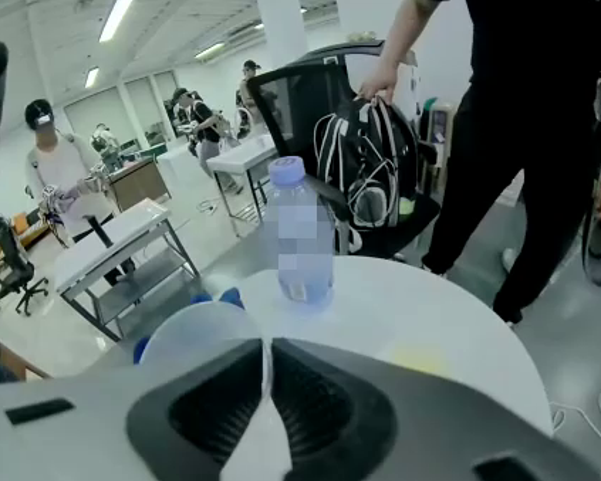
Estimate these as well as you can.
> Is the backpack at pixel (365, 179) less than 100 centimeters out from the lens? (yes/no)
Yes.
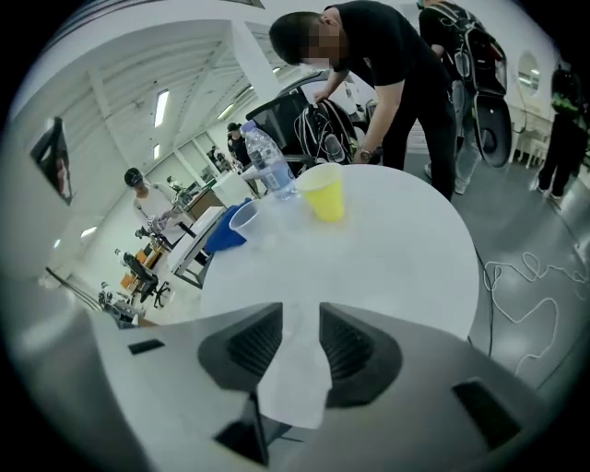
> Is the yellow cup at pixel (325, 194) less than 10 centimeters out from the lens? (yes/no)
No.
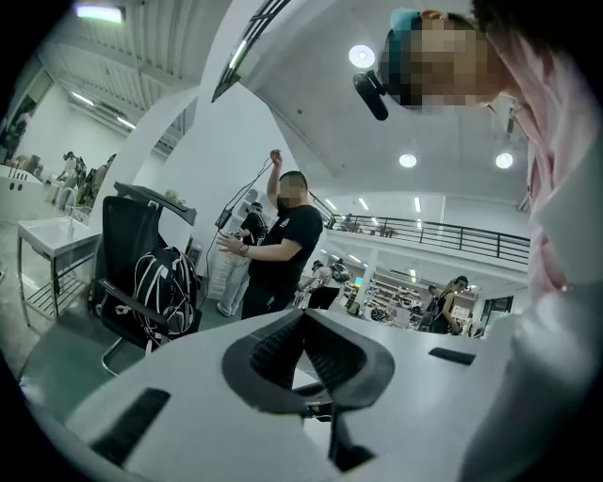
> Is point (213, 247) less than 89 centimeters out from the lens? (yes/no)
No.
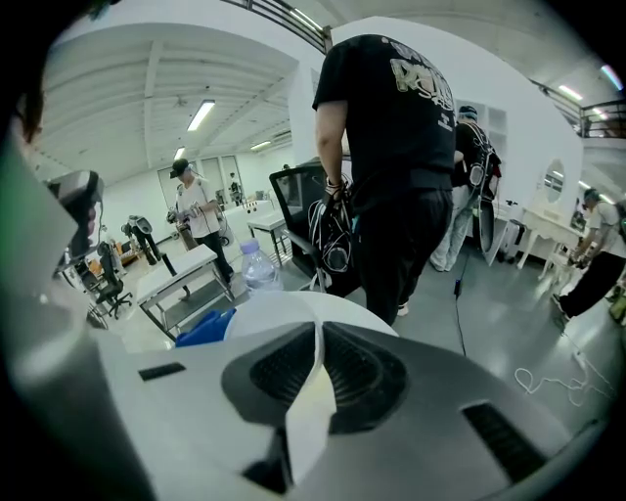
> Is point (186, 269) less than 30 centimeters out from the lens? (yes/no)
No.
